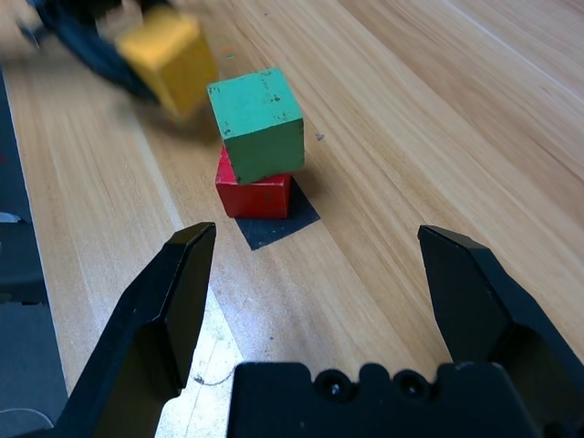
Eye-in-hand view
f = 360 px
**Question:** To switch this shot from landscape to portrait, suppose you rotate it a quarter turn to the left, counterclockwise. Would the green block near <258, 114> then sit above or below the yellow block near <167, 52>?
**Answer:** Above

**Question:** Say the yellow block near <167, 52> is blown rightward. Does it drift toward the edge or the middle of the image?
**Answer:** The middle

